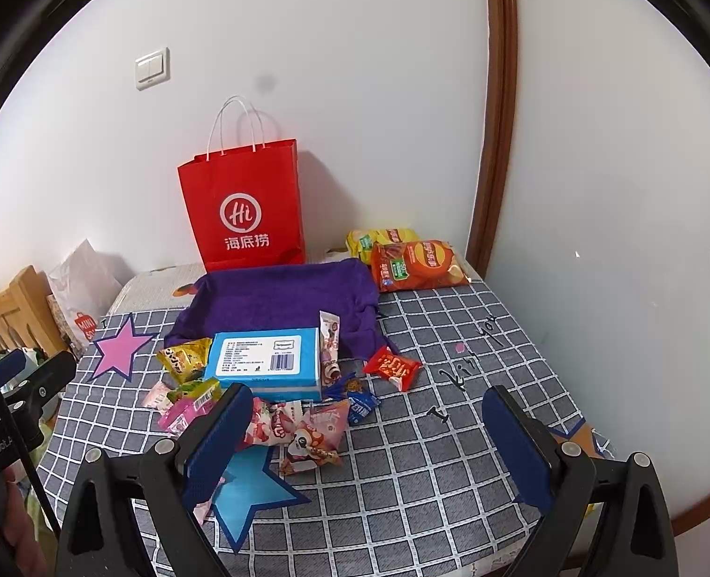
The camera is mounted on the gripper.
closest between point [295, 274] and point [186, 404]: Point [186, 404]
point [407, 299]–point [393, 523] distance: 39 cm
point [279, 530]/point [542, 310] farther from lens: Point [542, 310]
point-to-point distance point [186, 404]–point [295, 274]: 34 cm
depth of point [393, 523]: 23 cm
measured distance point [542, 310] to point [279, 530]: 65 cm
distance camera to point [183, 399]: 28 cm
